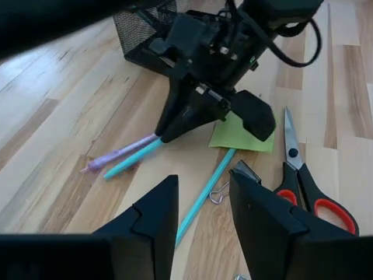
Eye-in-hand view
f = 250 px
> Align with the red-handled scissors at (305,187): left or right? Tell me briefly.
Going by the photo, right.
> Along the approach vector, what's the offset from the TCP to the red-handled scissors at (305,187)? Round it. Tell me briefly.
About 14cm.
